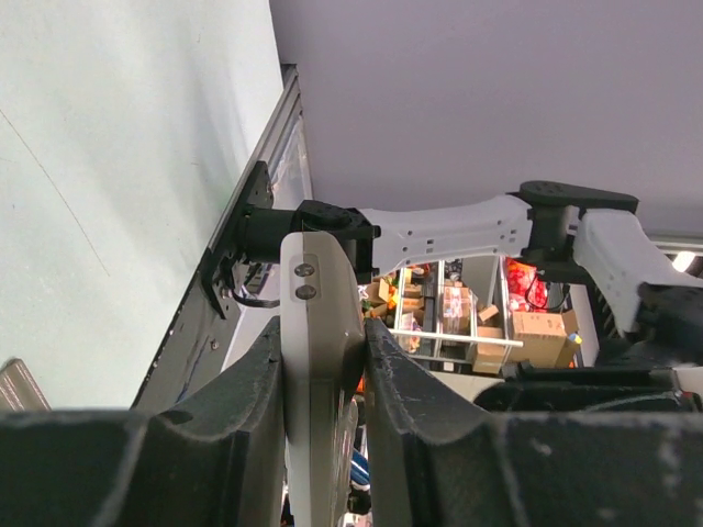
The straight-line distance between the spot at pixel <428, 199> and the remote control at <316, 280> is 762 millimetres.
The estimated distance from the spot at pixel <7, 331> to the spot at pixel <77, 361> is 62 millimetres.
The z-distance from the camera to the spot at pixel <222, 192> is 491 millimetres.
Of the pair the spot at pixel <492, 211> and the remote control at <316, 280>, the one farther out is the spot at pixel <492, 211>.
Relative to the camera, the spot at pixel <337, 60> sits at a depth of 693 millimetres.
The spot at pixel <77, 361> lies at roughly 292 millimetres from the camera.
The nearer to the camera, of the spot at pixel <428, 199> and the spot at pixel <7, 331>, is the spot at pixel <7, 331>.
